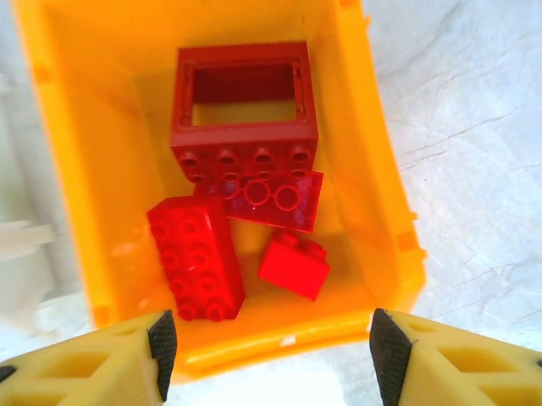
> In relation to the long red brick at pixel (196,258), is the orange bin at pixel (373,168) right or left in the image?
A) left B) right
B
> Is the long red brick at pixel (196,258) narrow enough for the fingers, given they open to 2 centimeters?
A) Yes B) No
B
> From what you can see on screen, is the orange bin at pixel (373,168) up or down from the long red brick at pixel (196,258)?
A) down B) up
B
